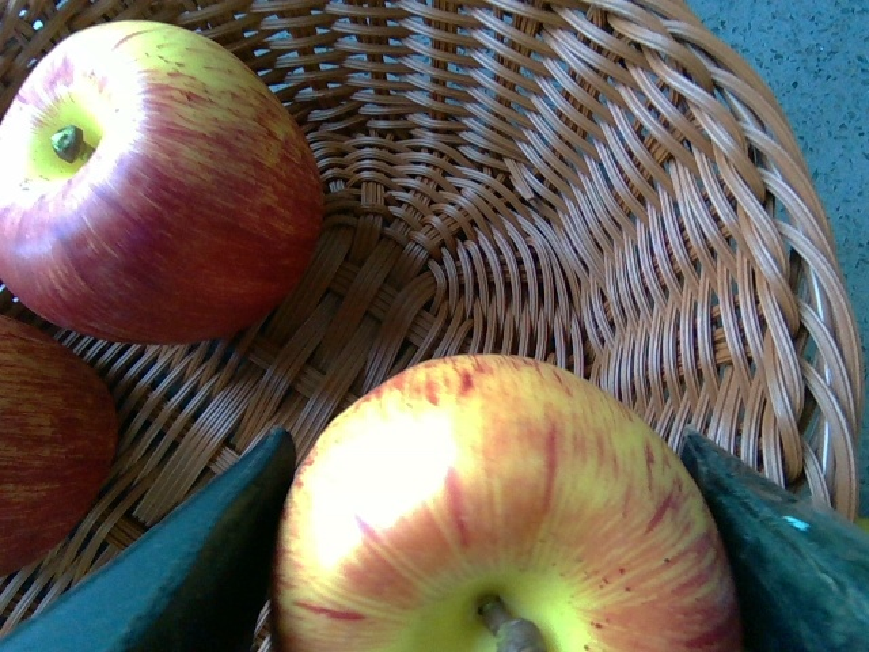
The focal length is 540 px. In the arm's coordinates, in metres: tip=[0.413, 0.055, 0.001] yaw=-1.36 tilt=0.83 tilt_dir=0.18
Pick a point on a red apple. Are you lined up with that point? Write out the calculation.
Red apple: pixel (59, 417)
Where the gripper would land if it went straight down: (481, 447)
Gap right in the image ≈ -0.098 m
Gap up in the image ≈ 0.008 m
Image right, in the arm's axes = (cos(yaw), sin(yaw)) = (cos(-1.36), sin(-1.36)) = (0.209, -0.978)
Image up, in the arm's axes = (-sin(yaw), cos(yaw)) = (0.978, 0.209)
Move = gap right · image right + gap up · image up = -0.098 · (0.209, -0.978) + 0.008 · (0.978, 0.209) = (-0.013, 0.098) m
Target = tip + move = (0.413, 0.055) + (-0.013, 0.098) = (0.400, 0.153) m
Distance to move = √((-0.013)² + 0.098²) = 0.099 m
Lined up (within 0.02 m)? 0.099 ≥ 0.02, so no
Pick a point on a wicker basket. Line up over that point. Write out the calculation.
Wicker basket: pixel (568, 184)
Where the gripper would land if it went straight down: (481, 447)
Gap right in the image ≈ 0.031 m
Gap up in the image ≈ 0.080 m
Image right, in the arm's axes = (cos(yaw), sin(yaw)) = (cos(-1.36), sin(-1.36)) = (0.209, -0.978)
Image up, in the arm's axes = (-sin(yaw), cos(yaw)) = (0.978, 0.209)
Move = gap right · image right + gap up · image up = 0.031 · (0.209, -0.978) + 0.080 · (0.978, 0.209) = (0.085, -0.014) m
Target = tip + move = (0.413, 0.055) + (0.085, -0.014) = (0.498, 0.041) m
Distance to move = √(0.085² + (-0.014)²) = 0.086 m
Already lined up (within 0.02 m)? 0.086 ≥ 0.02, so no
